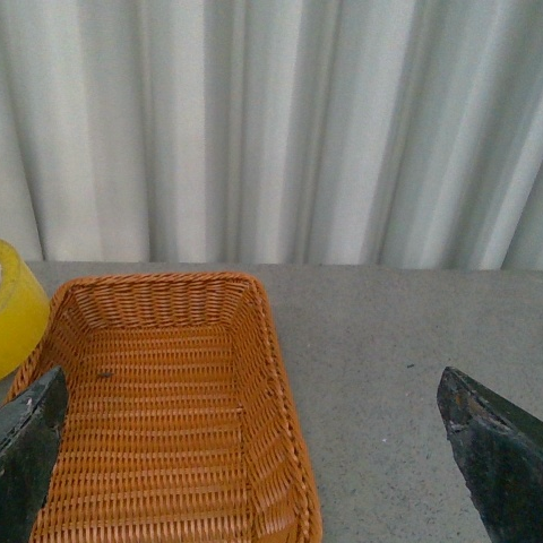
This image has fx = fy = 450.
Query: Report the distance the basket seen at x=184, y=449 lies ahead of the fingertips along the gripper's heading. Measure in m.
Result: 0.189 m from the fingertips.
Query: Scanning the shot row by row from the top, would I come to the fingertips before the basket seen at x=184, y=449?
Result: Yes.
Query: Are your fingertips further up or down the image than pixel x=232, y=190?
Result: The fingertips are further down in the image.
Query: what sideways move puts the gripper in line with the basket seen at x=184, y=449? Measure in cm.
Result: I'd say 2.7 cm to the left.
